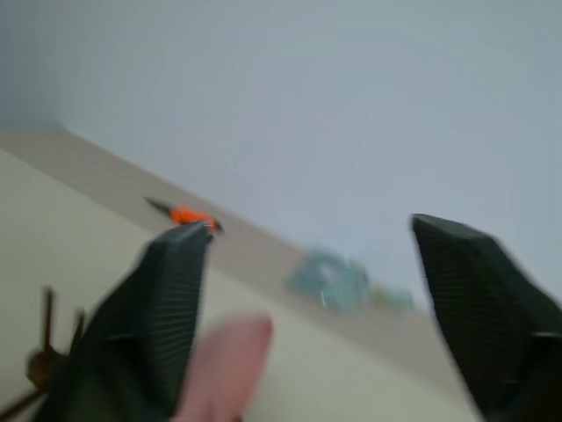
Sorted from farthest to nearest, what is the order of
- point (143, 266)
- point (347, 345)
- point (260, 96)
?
point (260, 96), point (347, 345), point (143, 266)

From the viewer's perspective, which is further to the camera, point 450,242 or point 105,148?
point 105,148

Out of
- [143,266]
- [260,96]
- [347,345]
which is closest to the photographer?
[143,266]

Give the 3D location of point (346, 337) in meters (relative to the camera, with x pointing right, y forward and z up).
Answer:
(0.099, 0.491, -0.179)

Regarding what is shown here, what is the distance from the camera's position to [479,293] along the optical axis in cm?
6.9

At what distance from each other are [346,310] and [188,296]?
0.51m

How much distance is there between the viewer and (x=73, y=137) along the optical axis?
2.865ft

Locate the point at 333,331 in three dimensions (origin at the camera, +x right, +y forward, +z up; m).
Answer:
(0.081, 0.496, -0.172)

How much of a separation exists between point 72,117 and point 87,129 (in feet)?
0.18

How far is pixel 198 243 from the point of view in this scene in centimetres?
9.1

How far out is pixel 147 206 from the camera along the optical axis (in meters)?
0.70

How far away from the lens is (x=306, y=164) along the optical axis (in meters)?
0.67

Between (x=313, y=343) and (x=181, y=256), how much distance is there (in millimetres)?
419

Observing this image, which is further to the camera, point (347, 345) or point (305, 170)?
point (305, 170)

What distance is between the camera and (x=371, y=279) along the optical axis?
668 millimetres

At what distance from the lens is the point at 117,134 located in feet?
2.71

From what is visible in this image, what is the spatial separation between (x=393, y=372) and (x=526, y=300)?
0.44m

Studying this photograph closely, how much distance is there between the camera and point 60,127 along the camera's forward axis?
0.89 metres

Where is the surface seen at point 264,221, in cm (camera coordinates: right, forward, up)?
(-2.5, 72.9, -2.2)

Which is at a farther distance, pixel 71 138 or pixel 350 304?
pixel 71 138

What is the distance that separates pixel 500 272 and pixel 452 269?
0.01m

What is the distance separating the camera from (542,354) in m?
0.06

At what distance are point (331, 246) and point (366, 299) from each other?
130mm
